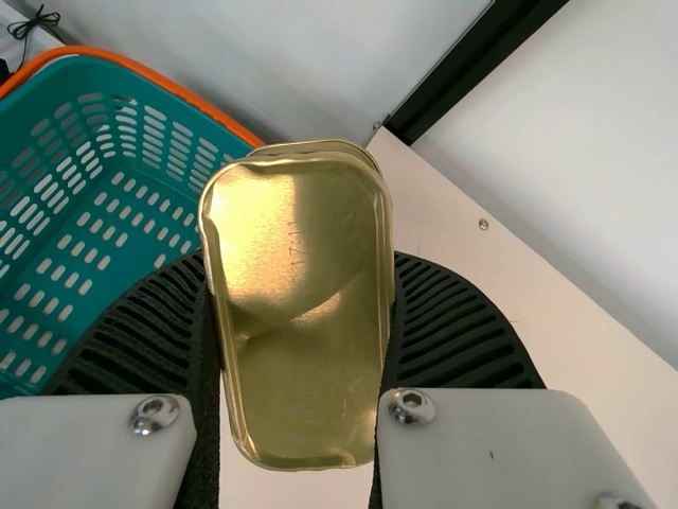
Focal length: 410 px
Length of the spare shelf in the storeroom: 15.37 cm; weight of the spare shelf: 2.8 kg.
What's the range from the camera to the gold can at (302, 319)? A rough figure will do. 11 cm
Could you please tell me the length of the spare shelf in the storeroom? 15.37 cm
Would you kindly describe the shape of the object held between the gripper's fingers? It is roughly rectangular with rounded corners.
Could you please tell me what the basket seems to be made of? Plastic
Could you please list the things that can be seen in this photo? In view are a shiny gold can, a teal basket with an orange rim, black ribbed gripper fingers, a pale surface and some black cord.
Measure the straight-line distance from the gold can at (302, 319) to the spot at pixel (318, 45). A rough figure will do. 47 cm
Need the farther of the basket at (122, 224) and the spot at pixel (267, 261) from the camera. The basket at (122, 224)
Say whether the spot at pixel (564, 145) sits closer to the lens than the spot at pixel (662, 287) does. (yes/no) Yes
